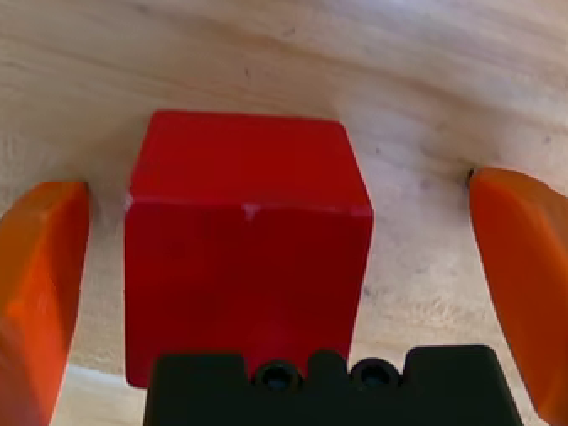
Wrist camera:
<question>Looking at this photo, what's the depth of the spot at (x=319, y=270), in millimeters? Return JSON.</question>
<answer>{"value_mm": 110}</answer>
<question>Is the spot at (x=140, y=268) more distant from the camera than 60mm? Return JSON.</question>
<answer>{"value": true}</answer>
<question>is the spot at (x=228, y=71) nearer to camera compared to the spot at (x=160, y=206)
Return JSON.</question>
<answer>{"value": false}</answer>
